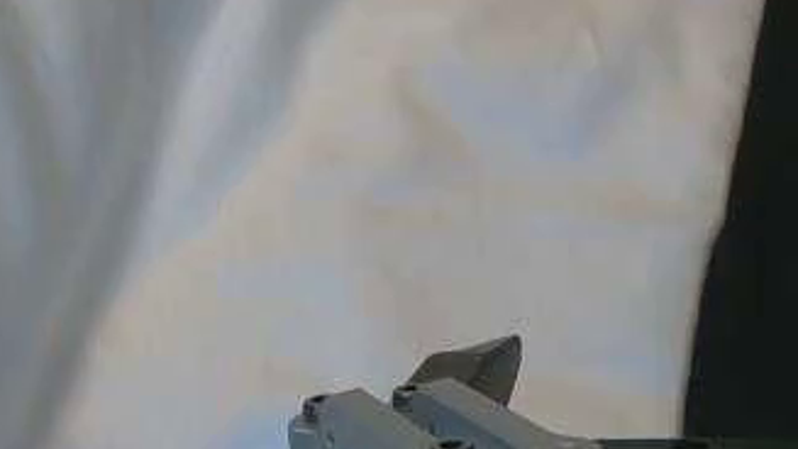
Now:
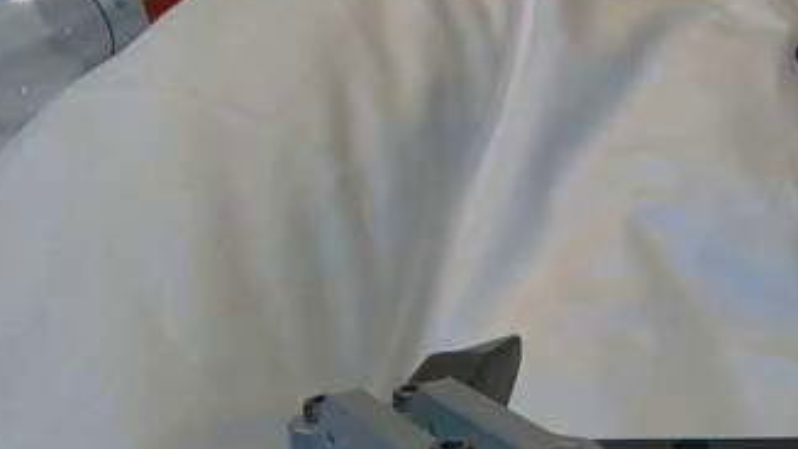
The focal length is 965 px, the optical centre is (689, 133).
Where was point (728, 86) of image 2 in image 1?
out of view
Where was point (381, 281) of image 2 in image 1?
[67, 160]
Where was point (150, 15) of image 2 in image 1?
out of view
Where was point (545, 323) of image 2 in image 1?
[292, 198]
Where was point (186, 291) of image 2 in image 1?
out of view
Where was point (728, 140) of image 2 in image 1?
out of view
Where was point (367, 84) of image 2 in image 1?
out of view
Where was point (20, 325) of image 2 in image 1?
out of view
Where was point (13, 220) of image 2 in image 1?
out of view
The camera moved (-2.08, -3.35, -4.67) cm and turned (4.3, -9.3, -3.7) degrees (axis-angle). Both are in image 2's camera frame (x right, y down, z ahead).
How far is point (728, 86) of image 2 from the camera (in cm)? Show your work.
Match in image 1: out of view, so can't triangulate
Depth by eye ≈ 45.6 cm
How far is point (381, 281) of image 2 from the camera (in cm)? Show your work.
Match in image 1: (67, 160)
Lens distortion: small
Without the rotation = (67, 160) rotated by (-4.3, 9.3, 3.7) degrees = (265, 195)
Shift in x = 265 - 381 = -116 px
Pixels from centre = 265 - 689 = -424 px
Depth = (focal length × move right - pixels from centre × move ahead) / shift = (965 × (-2.08) - (-424) × (-4.67)) / (-116) = (-2007.2 - 1980.08) / (-116) = -3987.28 / (-116) = 34.4 cm
